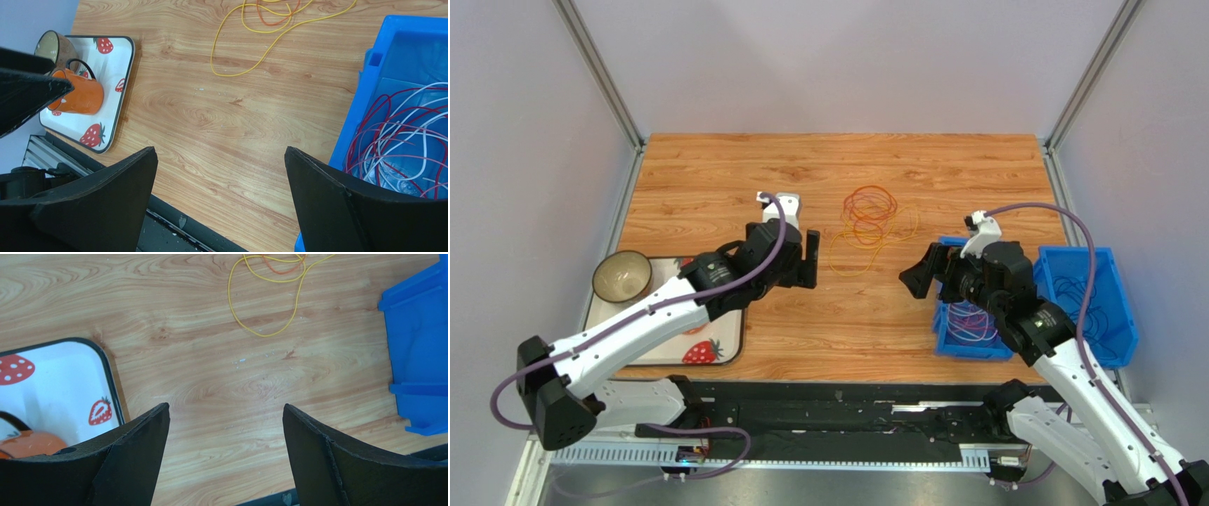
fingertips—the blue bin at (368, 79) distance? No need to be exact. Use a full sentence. The Euclidean distance from the gripper fingertips to the blue bin at (368, 79) is 13 cm.
